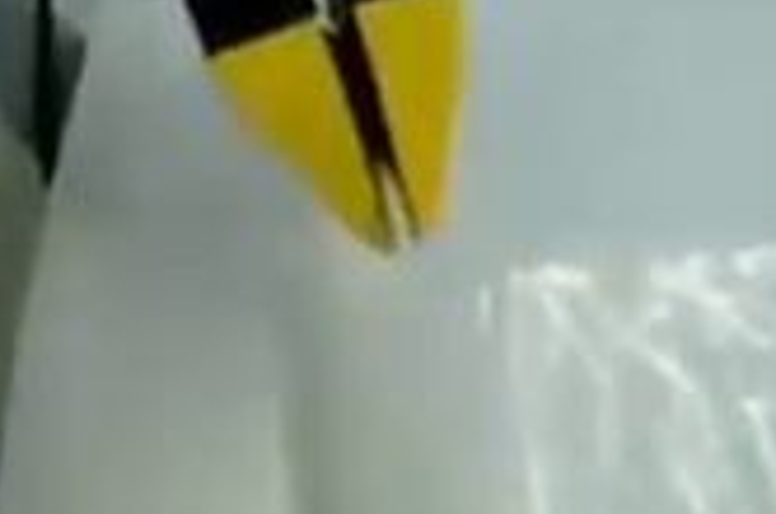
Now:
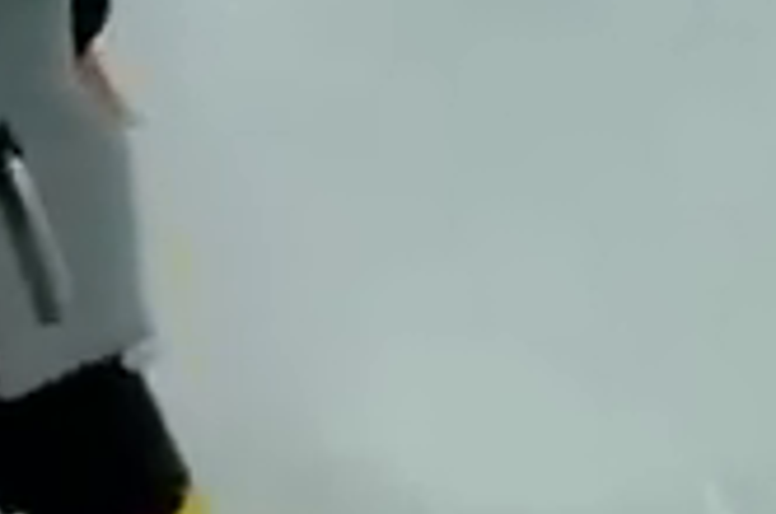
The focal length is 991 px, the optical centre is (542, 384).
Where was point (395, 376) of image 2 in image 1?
[688, 73]
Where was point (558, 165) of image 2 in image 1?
out of view
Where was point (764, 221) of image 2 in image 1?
out of view
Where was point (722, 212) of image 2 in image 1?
out of view
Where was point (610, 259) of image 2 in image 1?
out of view
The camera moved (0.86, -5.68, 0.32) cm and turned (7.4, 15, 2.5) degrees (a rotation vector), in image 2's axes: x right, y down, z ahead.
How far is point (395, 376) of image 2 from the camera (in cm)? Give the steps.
Match in image 1: (688, 73)
Lens distortion: too large to triangulate
Depth: about 31.2 cm
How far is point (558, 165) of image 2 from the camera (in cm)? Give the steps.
Match in image 1: out of view, so can't triangulate
Depth: about 42.8 cm
